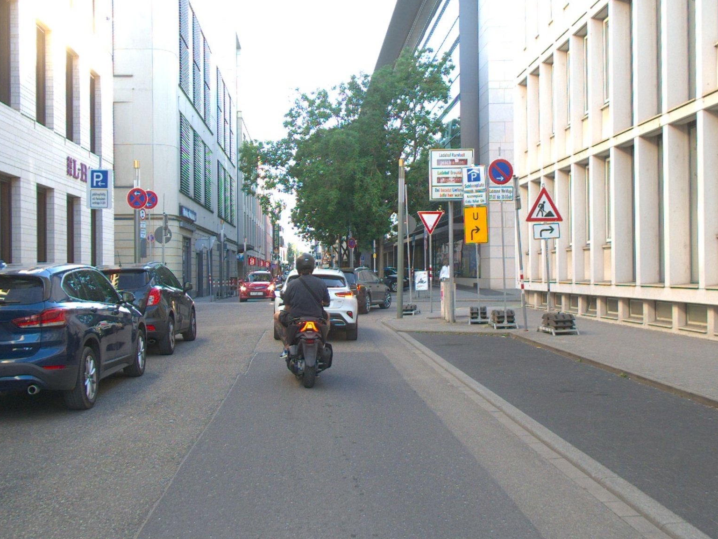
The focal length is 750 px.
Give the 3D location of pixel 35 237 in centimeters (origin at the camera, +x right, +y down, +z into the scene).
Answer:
(-809, -76, 1883)

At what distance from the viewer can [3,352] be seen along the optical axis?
300 inches

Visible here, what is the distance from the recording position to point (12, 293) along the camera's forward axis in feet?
25.6

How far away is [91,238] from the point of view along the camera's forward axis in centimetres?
2359

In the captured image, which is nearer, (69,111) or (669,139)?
(669,139)

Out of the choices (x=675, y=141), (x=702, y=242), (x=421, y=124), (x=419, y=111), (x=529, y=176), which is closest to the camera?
(x=702, y=242)

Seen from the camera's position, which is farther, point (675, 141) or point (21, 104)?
point (21, 104)

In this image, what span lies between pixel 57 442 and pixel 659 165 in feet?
43.6

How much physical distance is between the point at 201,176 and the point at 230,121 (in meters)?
19.9

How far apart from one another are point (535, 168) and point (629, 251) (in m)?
7.02

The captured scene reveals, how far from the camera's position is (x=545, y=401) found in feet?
28.8

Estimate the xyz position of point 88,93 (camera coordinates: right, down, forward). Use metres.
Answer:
(-8.43, -5.21, 23.40)

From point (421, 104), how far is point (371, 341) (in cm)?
2344

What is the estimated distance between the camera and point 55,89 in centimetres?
2038

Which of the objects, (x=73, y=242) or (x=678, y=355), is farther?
(x=73, y=242)

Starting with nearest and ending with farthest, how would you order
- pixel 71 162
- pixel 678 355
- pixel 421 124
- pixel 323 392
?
pixel 323 392 → pixel 678 355 → pixel 71 162 → pixel 421 124

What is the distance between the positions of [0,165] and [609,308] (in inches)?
570

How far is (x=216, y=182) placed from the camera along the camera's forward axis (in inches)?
2222

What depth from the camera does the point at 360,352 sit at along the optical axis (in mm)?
13930

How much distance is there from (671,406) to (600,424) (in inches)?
49.5

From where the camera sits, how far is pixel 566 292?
21.1m

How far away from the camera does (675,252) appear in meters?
14.6

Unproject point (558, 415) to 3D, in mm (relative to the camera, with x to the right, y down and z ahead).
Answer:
(2067, 1441, 7837)
